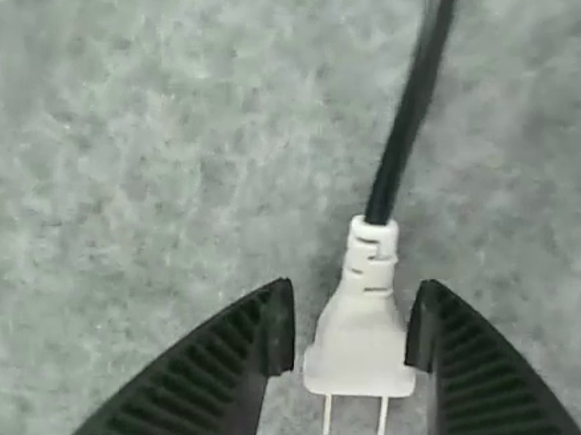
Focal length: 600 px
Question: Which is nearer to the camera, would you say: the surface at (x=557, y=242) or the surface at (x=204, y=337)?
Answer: The surface at (x=204, y=337).

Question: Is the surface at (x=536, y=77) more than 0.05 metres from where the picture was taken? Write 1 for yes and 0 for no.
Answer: 1

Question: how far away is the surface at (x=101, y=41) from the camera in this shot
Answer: About 0.119 metres.

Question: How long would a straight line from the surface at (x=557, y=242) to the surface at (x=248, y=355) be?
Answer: About 0.076 metres.

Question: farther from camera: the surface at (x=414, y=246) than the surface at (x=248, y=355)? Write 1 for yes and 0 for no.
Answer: 1

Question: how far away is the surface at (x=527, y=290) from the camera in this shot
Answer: About 0.139 metres.

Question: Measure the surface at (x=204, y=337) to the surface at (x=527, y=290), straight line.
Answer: About 0.077 metres.

